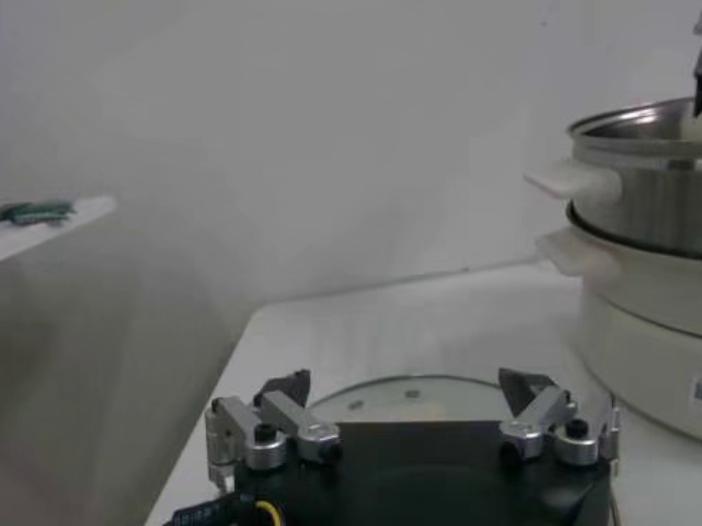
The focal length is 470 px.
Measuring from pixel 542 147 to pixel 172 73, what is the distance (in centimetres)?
50.7

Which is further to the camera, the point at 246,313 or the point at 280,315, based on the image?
the point at 246,313

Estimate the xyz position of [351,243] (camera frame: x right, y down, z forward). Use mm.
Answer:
(1, -28, 699)

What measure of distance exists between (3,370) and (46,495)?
26.0 cm

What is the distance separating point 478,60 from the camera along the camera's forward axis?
0.61 metres

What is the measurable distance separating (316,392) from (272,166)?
331mm

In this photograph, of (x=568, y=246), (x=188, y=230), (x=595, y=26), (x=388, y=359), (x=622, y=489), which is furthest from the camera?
(x=188, y=230)

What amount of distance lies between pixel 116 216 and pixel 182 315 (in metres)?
0.17

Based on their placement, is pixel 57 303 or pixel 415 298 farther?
pixel 57 303

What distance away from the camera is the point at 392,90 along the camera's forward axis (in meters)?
0.62

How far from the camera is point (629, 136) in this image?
17.43 inches

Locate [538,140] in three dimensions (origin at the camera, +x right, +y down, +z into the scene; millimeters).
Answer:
(261, -170, 639)

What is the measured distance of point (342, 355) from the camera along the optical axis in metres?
0.54

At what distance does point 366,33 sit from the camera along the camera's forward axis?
0.60 meters

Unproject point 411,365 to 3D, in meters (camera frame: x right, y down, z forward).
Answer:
(0.065, 0.109, 0.499)

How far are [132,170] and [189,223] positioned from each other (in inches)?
4.04

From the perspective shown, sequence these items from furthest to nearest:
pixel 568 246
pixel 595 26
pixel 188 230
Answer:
pixel 188 230
pixel 595 26
pixel 568 246

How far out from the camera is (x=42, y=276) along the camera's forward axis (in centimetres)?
73.0

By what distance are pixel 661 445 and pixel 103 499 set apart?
92.1 centimetres

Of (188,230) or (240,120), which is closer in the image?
(240,120)

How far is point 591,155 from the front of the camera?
13.03 inches

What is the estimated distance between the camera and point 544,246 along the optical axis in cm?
39.9

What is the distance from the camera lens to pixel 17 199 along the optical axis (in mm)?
689
